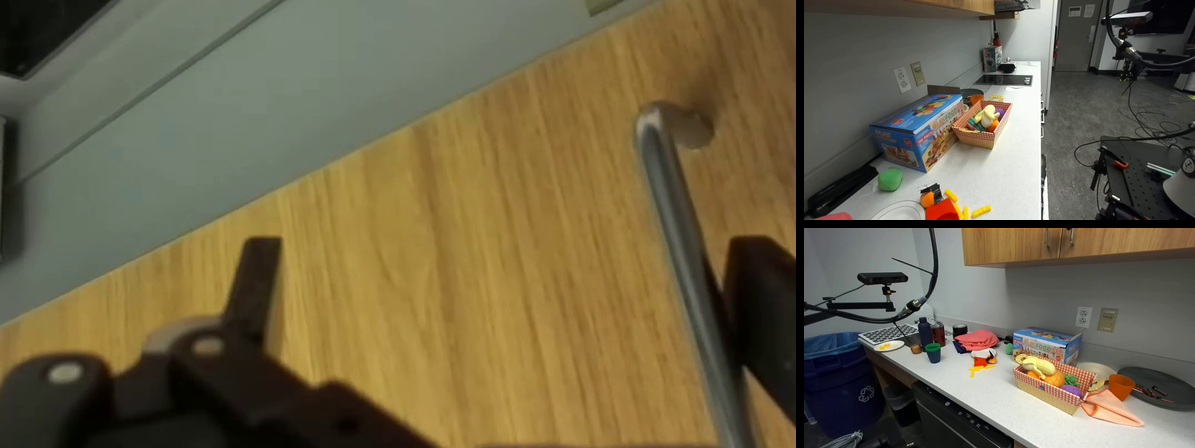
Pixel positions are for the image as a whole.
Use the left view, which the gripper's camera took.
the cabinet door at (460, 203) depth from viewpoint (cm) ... 24.6
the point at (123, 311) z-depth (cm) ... 37.0
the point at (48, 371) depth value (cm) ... 10.6
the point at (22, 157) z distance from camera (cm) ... 127.5
